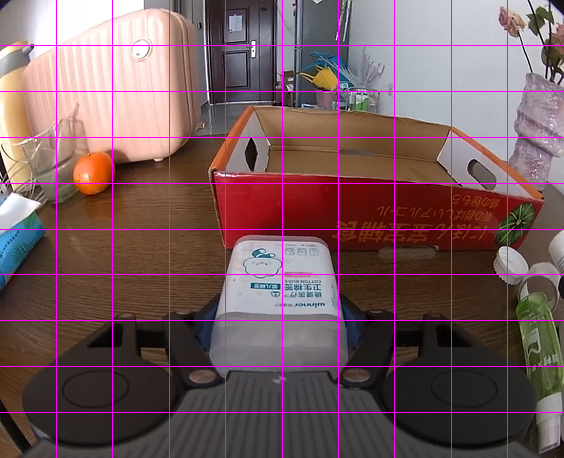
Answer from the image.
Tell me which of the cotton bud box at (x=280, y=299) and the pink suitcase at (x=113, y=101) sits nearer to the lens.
cotton bud box
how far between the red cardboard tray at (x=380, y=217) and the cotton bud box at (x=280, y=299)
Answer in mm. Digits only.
109
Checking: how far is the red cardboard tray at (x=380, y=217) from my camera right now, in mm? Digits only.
186
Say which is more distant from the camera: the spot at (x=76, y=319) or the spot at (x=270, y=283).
spot at (x=76, y=319)
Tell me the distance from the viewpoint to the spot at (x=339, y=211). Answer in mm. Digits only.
183
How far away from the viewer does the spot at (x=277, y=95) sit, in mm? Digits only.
3829
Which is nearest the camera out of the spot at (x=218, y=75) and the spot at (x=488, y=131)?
spot at (x=488, y=131)
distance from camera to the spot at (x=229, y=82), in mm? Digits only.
3874
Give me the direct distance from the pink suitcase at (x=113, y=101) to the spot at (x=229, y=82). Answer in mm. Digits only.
4358
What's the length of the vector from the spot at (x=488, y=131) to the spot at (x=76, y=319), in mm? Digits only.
1142
